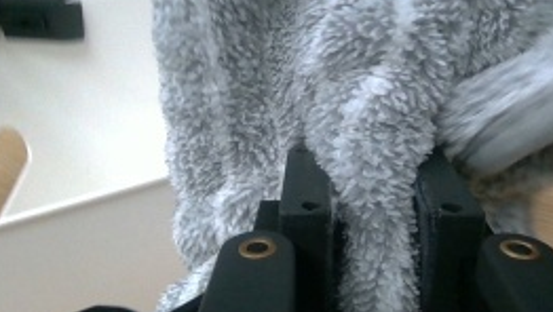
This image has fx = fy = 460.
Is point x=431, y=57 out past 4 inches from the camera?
no
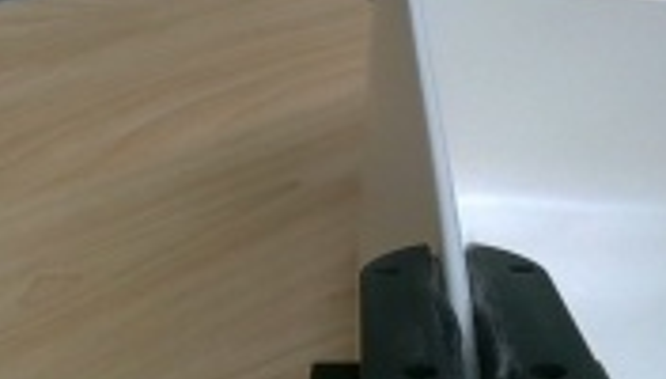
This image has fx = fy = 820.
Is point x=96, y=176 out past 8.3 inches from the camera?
yes
